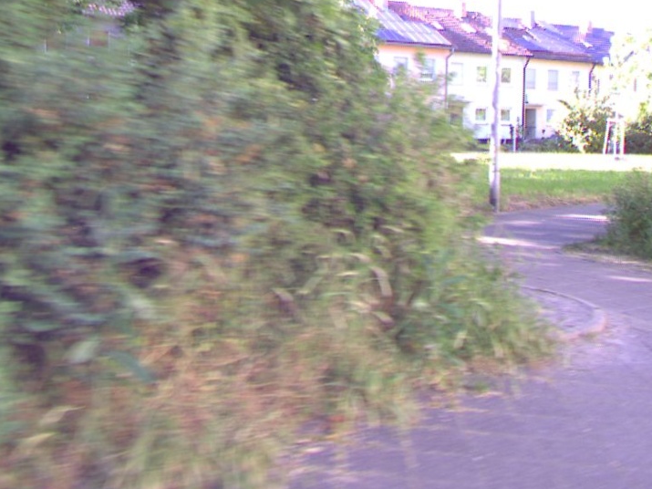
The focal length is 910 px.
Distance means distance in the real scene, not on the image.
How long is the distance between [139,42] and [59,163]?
1100 mm

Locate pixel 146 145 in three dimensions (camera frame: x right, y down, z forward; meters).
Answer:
(-0.77, -0.40, 3.80)

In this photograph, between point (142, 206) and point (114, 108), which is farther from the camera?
point (142, 206)

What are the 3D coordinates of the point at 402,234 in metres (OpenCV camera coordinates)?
(0.43, -0.06, 5.28)

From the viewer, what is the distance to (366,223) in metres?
5.19

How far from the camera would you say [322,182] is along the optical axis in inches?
208

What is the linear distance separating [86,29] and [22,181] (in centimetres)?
75

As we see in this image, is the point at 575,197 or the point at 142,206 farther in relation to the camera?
the point at 575,197

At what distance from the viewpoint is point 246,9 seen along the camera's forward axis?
4892mm

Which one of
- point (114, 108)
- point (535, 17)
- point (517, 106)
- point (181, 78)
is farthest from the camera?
point (535, 17)

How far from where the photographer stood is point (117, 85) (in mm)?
3496

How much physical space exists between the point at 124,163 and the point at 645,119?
50.2 meters

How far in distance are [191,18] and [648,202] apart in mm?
7776

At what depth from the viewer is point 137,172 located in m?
3.70

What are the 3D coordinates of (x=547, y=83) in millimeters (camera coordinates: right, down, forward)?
(15723, -11134, 65278)

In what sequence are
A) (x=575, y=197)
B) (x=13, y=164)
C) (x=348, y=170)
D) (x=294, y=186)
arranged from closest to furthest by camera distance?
(x=13, y=164) → (x=294, y=186) → (x=348, y=170) → (x=575, y=197)

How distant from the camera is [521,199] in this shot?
1499 cm

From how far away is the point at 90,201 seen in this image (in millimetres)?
3649

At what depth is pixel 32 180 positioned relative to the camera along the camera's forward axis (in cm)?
348

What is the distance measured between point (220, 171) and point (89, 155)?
608 millimetres

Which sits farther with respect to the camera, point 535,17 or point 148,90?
point 535,17

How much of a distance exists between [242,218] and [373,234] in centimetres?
116

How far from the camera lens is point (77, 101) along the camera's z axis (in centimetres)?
350
